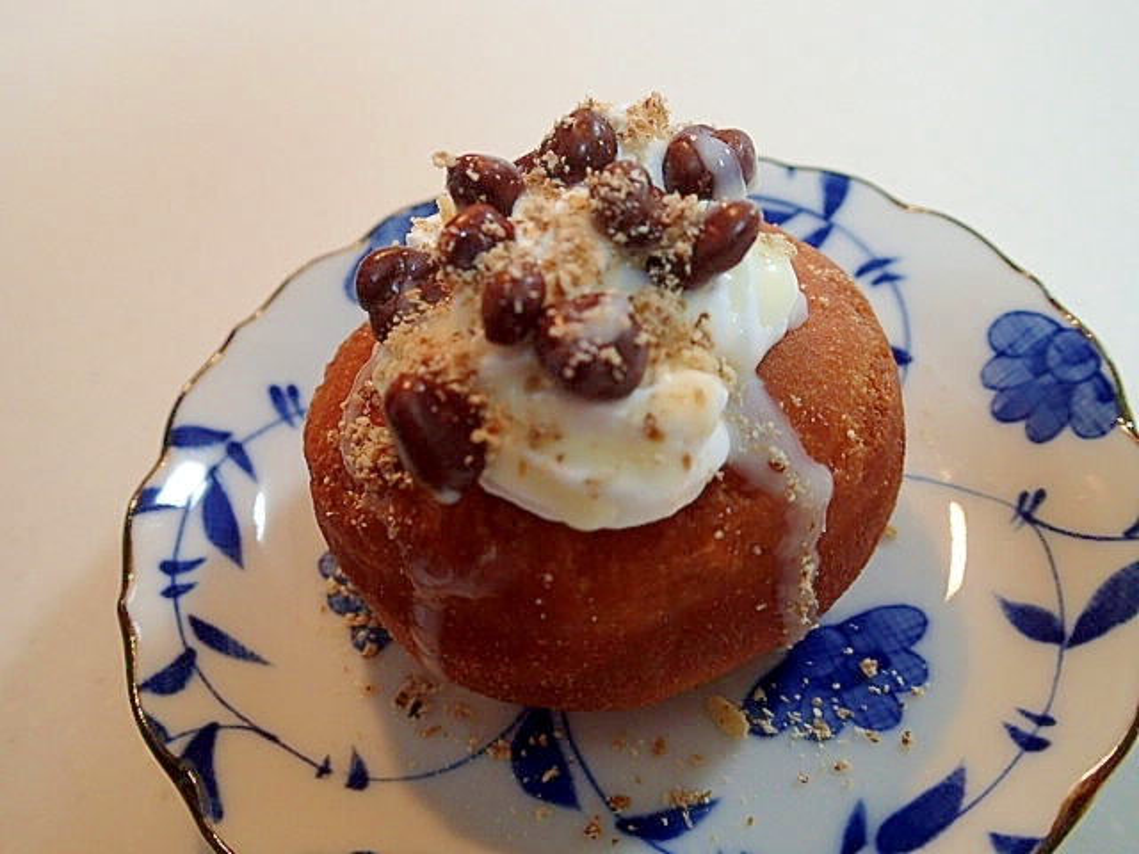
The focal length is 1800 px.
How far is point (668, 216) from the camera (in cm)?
23.7
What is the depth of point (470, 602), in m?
0.242
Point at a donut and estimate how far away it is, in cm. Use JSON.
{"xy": [604, 539], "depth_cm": 23.8}
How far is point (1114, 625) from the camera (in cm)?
25.6
